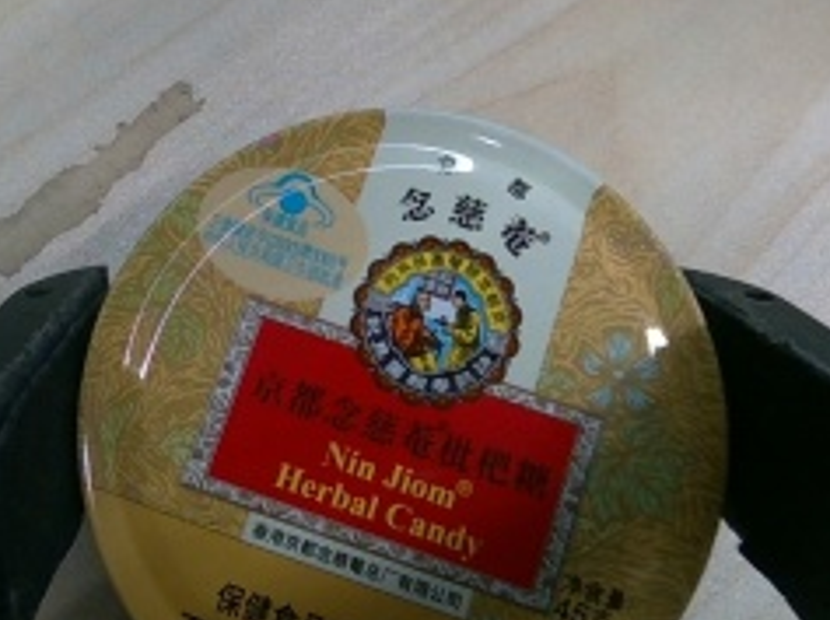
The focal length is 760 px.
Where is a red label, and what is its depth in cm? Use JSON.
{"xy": [436, 478], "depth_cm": 8.0}
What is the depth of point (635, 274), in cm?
7.5
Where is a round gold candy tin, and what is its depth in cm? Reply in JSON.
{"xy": [404, 415], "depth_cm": 8.1}
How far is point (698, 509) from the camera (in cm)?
7.6
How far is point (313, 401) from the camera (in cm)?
8.1
